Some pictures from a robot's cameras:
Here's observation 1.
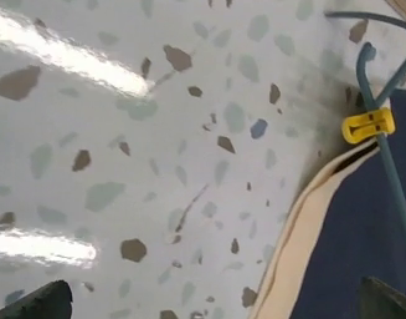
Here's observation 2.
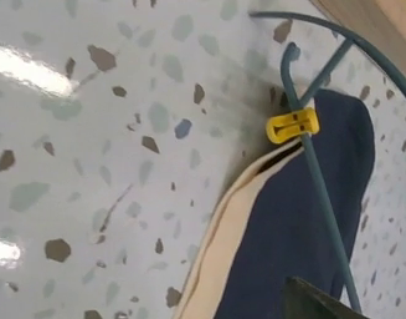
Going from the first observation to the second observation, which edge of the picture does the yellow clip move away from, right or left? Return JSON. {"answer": "right"}
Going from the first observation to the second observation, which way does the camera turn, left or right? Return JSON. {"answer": "right"}
